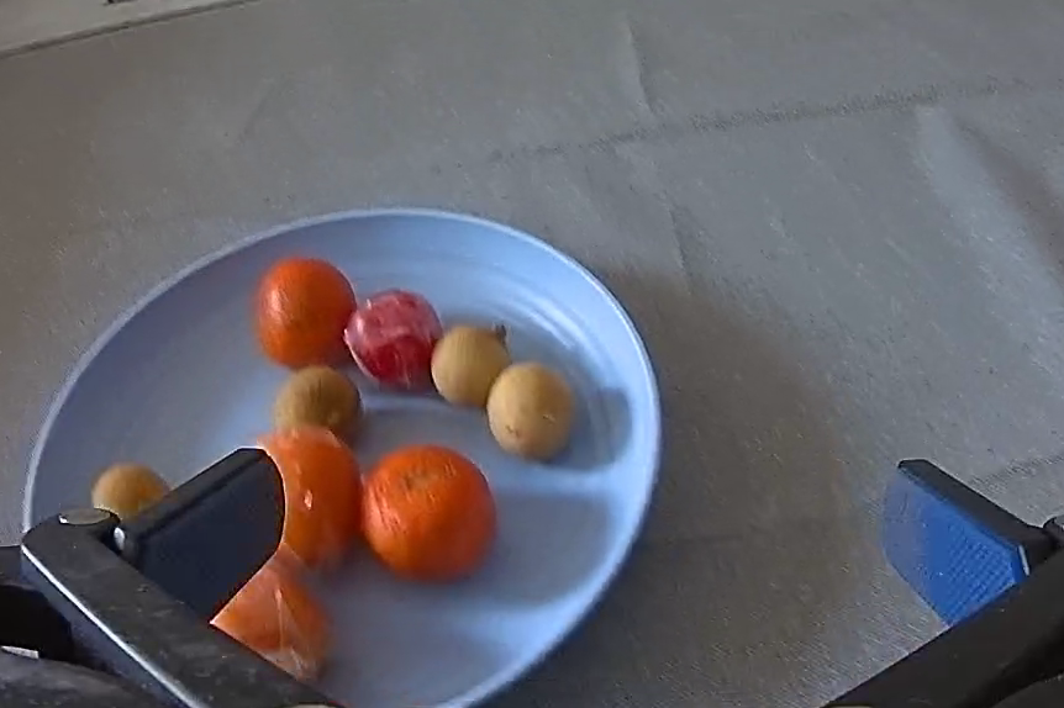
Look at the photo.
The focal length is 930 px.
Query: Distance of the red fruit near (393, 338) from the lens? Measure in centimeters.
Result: 29
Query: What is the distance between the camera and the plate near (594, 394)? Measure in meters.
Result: 0.28
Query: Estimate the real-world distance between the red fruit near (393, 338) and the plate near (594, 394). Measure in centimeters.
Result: 7
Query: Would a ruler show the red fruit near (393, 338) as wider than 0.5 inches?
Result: Yes
